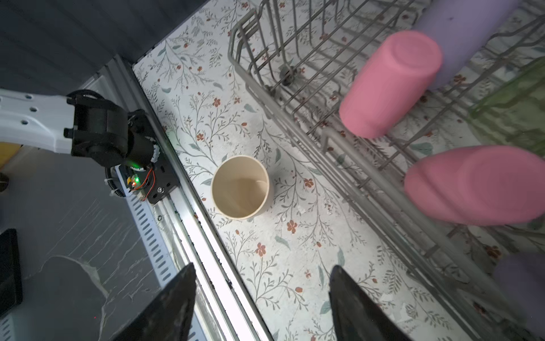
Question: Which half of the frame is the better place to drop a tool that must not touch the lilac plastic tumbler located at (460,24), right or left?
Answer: left

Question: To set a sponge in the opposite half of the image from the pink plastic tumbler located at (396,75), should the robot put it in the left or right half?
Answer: left

